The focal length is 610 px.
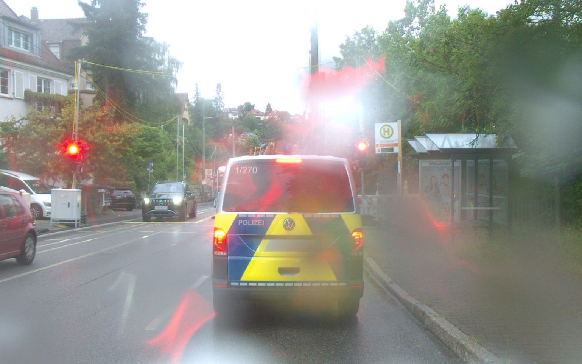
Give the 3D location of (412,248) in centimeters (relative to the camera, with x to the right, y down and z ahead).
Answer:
(295, 154, 1488)

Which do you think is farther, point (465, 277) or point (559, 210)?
point (559, 210)

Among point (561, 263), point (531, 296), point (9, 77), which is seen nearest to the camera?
point (531, 296)

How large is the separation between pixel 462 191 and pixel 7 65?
2836 cm

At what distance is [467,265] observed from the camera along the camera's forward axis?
1184 cm

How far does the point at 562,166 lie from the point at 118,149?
21.1 meters

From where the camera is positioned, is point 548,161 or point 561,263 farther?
point 548,161

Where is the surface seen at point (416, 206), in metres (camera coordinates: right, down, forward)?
(4.80, 0.91, 23.47)

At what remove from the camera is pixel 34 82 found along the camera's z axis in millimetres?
37931

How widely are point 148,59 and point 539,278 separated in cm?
4042

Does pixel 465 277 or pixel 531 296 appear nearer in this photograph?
pixel 531 296

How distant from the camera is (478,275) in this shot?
1041 centimetres

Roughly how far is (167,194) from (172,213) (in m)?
0.90

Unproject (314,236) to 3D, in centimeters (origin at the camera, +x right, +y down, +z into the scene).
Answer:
(27, 59, 702)

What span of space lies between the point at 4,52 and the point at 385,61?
876 inches

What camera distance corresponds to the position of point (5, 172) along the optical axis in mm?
26828

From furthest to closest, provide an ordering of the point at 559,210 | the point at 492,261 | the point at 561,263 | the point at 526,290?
the point at 559,210, the point at 492,261, the point at 561,263, the point at 526,290

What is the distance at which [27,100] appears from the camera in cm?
3719

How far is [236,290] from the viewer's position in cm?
691

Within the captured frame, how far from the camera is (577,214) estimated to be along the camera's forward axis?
65.1 ft

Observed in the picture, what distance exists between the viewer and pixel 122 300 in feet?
28.0

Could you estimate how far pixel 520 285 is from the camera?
9.43 metres

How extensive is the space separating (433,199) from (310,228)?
1294cm
